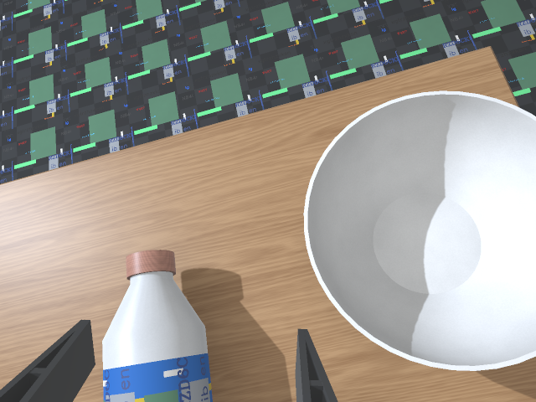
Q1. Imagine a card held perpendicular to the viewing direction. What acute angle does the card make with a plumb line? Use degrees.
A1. About 70°

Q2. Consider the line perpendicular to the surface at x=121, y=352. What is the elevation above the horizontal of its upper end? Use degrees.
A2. About 76°

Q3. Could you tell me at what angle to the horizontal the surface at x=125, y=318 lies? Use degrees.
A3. About 32°

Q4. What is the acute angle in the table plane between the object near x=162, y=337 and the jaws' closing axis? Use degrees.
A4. About 79°

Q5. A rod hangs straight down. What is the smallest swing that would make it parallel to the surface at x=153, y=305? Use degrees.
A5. About 53°

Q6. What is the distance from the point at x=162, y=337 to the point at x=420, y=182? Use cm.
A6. About 18 cm

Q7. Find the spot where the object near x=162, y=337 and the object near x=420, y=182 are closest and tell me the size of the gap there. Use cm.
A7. About 8 cm

